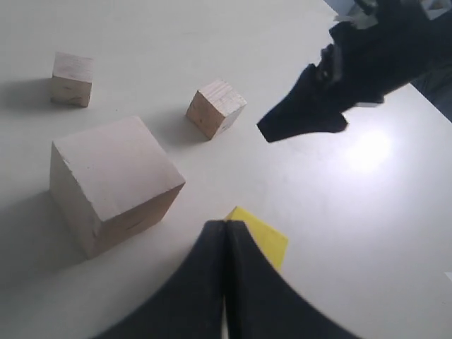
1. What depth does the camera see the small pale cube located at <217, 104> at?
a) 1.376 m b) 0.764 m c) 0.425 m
c)
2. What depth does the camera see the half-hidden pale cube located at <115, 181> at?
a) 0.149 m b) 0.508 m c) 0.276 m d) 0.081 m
c)
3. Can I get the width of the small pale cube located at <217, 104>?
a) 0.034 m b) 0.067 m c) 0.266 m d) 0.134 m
b)
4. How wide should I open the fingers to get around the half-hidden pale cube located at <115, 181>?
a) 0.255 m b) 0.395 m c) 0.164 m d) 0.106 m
d)
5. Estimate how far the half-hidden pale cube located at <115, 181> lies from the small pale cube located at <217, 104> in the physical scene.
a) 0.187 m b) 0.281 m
a)
